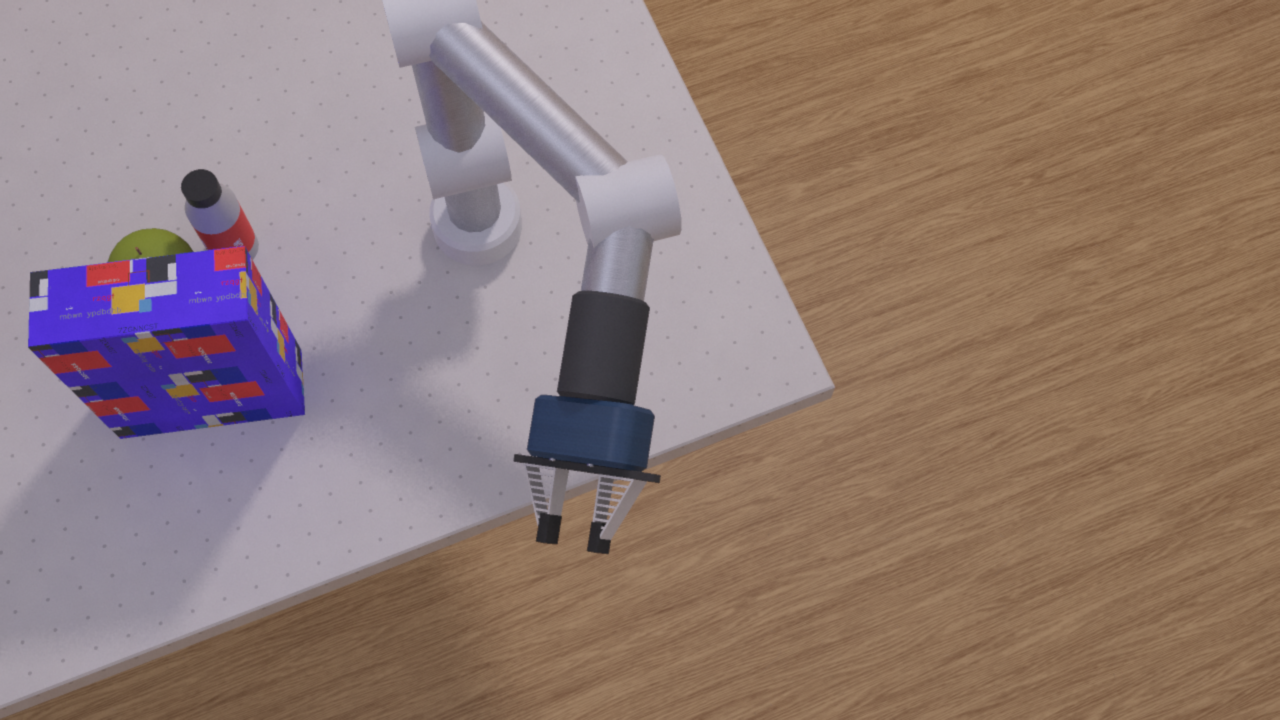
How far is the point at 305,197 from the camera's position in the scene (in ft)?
4.101

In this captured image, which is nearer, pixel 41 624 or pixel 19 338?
pixel 41 624

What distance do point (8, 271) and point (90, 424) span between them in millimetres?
172

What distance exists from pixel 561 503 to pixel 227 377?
289mm

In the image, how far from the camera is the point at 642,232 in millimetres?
989

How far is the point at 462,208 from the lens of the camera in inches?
45.70

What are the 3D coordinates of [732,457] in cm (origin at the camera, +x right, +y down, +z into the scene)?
(14.6, 15.3, 216.0)

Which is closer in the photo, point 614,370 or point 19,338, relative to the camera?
point 614,370

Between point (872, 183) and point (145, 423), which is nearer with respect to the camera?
point (145, 423)

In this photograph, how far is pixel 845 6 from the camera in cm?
249.5

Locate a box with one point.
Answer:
(168, 341)

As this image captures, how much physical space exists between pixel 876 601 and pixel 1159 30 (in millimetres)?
1197

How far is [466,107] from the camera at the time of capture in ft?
3.502

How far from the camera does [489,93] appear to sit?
100.3 centimetres

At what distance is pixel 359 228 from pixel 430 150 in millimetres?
179

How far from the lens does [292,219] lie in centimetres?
124.1

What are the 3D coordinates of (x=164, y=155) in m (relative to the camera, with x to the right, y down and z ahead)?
(-0.438, -0.188, 1.265)

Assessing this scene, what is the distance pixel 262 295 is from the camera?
1052mm
